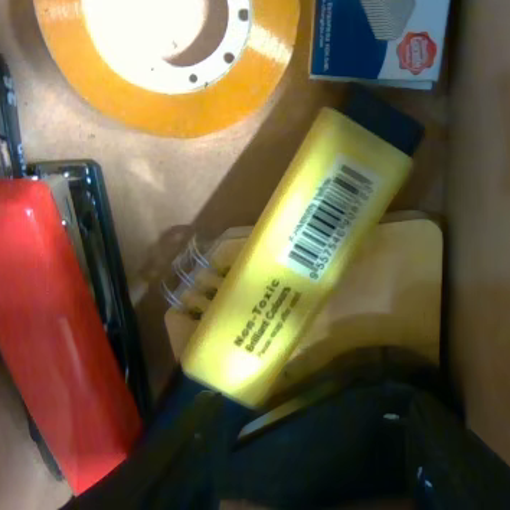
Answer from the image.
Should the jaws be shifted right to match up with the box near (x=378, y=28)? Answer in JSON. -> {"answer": true}
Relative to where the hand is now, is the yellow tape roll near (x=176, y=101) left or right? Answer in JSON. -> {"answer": "left"}
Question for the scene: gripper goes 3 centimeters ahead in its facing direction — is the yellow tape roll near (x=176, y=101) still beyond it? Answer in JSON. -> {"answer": true}
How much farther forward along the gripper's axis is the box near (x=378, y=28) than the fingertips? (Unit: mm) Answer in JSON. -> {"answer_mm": 45}
